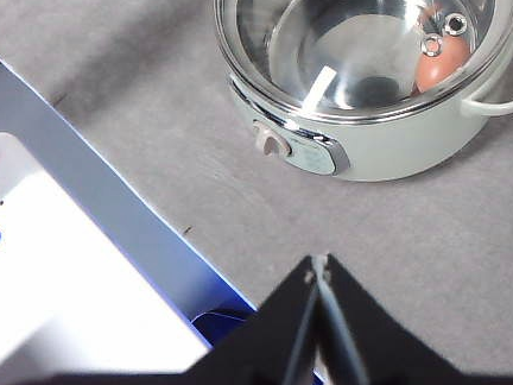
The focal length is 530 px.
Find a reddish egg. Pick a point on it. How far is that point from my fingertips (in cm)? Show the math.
Where the fingertips would meet: at (318, 269), depth ≈ 13.4 cm
Reddish egg: at (432, 69), depth ≈ 43.7 cm
Ahead = object depth − fingertip depth = 43.7 − 13.4 = 30.3 cm
Right of the fingertips ≈ 9.3 cm
Down from the fingertips ≈ -10.5 cm
Distance = √(ahead² + right² + down²) = √(30.3² + 9.3² + (-10.5)²) = 33.4 cm
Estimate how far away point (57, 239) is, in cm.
52.8
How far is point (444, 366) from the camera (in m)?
0.08
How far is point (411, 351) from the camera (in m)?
0.09
